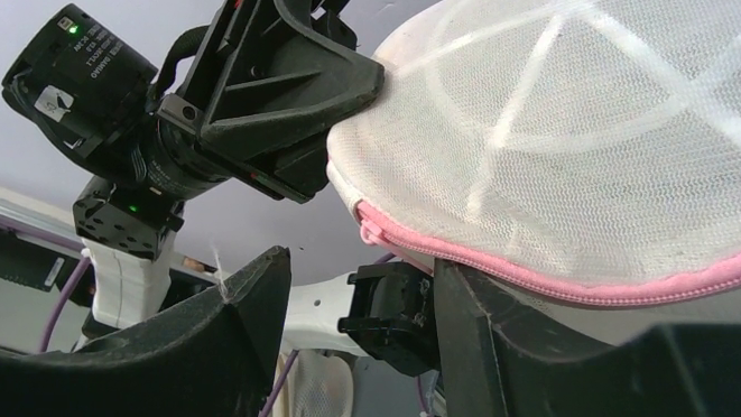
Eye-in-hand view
**Quick one: lateral offset from the jaws to the zipper near (381, 239)?**
0.7 cm right

